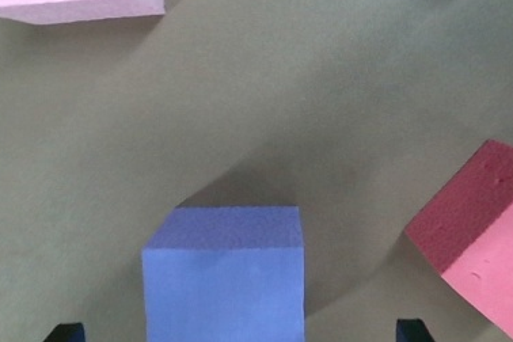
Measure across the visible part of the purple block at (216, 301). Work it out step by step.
Actual span ≈ 5.9 cm
Edges: (146, 303), (303, 300)
Apparent span = √((303 − 146)² + (303 − 300)²) = 157 px
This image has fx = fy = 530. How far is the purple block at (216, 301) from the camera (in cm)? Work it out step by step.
Depth = focal length × actual span / apparent span = 530 × 5.9 / 157 = 19.9 cm
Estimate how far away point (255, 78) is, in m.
0.24
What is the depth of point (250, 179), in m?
0.25
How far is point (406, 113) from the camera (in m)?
0.24
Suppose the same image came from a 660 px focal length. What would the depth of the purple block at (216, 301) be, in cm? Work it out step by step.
Depth = focal length × actual span / apparent span = 660 × 5.9 / 157 = 24.8 cm
